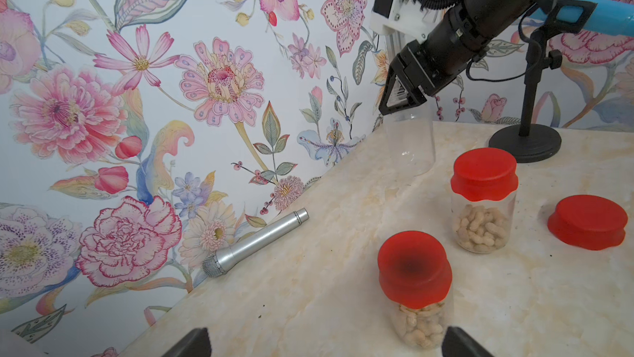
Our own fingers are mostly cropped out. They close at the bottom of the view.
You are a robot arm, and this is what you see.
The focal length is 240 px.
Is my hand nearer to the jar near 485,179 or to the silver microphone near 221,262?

The jar

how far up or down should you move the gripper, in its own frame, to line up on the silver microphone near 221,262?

22.5 cm down

